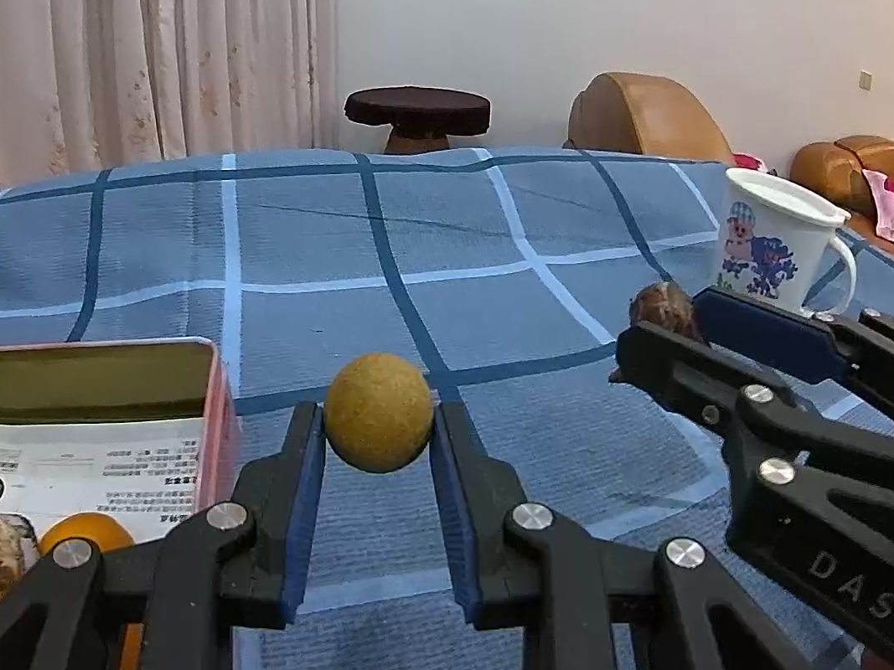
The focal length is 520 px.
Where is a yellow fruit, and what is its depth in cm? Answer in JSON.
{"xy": [104, 530], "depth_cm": 13.4}
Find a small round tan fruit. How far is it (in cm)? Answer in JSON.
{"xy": [378, 405], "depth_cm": 10.8}
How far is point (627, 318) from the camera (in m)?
0.29
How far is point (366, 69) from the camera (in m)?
2.41
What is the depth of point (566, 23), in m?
2.07
